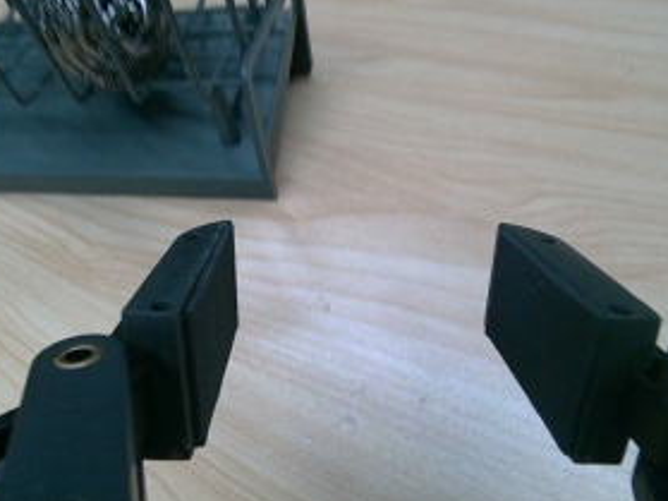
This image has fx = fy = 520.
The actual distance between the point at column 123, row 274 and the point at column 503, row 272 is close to 16 cm.
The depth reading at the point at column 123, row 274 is 21 cm.
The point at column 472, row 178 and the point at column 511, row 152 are 2 cm apart.
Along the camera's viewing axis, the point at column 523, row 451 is 15 cm out.
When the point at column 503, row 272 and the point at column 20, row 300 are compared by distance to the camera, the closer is the point at column 503, row 272.
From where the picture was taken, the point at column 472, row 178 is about 21 cm away.
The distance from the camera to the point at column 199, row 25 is 24 cm.
